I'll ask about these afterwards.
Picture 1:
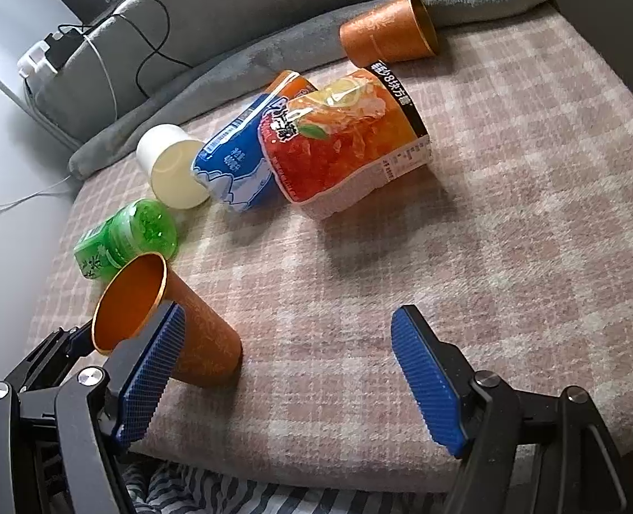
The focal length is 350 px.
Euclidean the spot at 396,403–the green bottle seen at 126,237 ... 25 centimeters.
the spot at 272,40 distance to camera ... 35 centimeters.
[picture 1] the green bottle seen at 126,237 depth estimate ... 28 centimeters.
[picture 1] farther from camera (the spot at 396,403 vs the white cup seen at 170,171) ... The white cup seen at 170,171.
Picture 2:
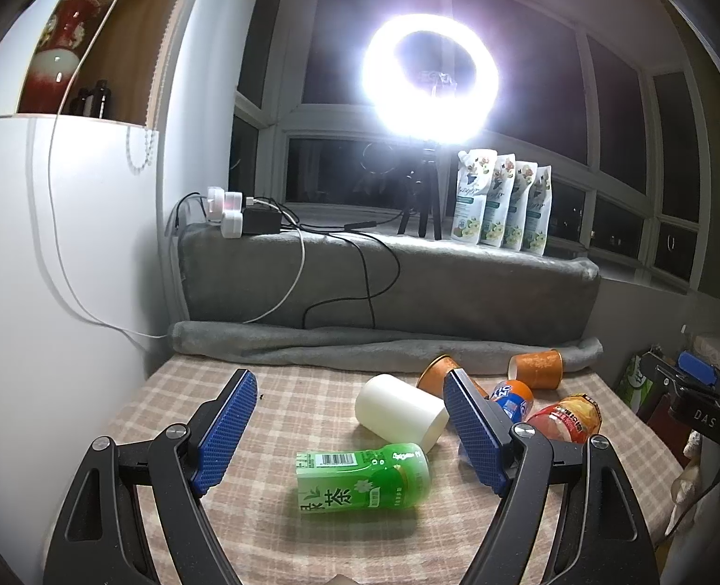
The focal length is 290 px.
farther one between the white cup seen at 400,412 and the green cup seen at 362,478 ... The white cup.
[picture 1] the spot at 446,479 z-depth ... 15 centimeters.
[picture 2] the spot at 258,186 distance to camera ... 105 centimeters.
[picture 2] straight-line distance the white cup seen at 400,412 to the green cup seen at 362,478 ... 9 centimeters.
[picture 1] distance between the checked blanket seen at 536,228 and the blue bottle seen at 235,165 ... 22 centimeters.
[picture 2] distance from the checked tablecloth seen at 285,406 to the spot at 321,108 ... 112 centimeters.
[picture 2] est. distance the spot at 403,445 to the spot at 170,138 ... 59 centimeters.
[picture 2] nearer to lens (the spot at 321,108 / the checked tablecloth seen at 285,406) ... The checked tablecloth seen at 285,406.
